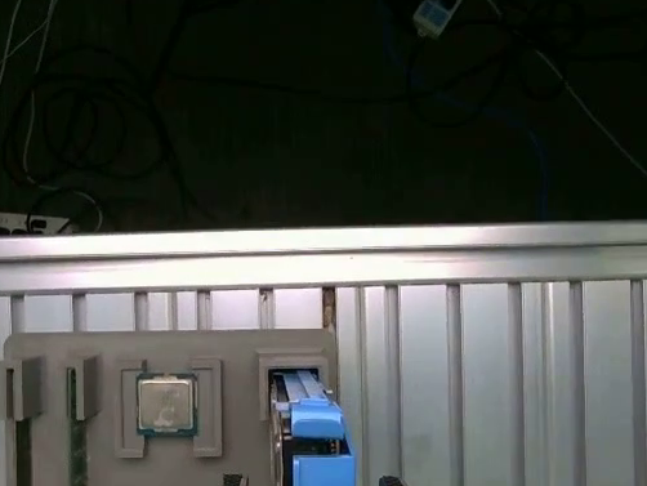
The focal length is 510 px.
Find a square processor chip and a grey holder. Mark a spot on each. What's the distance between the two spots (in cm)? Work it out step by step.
Square processor chip: at (166, 404), depth ≈ 30.4 cm
Grey holder: at (49, 357), depth ≈ 31.3 cm
Gap in the image plane ≈ 7.9 cm
Depth gap = 31.3 - 30.4 = 0.9 cm
Distance = √(gap in the image plane² + depth gap²) = √(7.9² + 0.9²) = 8.0 cm
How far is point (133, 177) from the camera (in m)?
1.150
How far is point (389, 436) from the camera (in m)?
0.326
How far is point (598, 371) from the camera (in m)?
0.326
